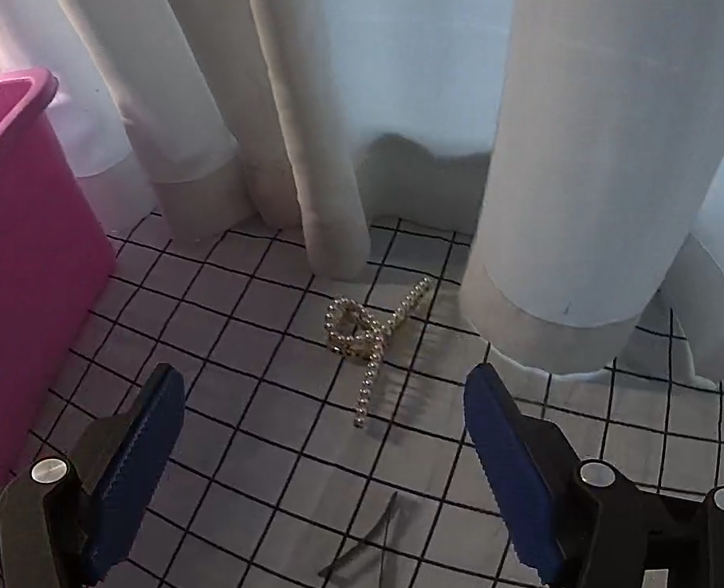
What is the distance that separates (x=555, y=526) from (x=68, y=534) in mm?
78

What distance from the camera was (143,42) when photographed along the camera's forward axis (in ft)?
0.87

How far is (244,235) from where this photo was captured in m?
0.41

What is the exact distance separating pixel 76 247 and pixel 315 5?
10.25 inches

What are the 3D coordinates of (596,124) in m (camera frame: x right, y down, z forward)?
(0.092, -0.063, 0.167)

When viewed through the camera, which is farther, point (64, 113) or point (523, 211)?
point (64, 113)

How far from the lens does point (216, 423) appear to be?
1.021 feet

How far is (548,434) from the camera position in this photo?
9.1cm

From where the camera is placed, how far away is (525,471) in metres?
0.08

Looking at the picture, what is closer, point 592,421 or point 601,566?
point 601,566

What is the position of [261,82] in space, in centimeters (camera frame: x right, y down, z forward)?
(-6.3, -13.5, 29.0)

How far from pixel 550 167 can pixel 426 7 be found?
0.12m

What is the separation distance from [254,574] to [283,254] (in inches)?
9.48

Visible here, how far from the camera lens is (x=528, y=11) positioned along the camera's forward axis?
15.8 cm

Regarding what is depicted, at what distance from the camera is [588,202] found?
0.651ft

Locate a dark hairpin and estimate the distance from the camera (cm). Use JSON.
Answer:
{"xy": [373, 536], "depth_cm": 26.5}

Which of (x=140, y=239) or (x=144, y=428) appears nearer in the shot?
(x=144, y=428)

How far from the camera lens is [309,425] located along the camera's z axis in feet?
1.01

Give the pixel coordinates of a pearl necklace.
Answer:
(369, 330)
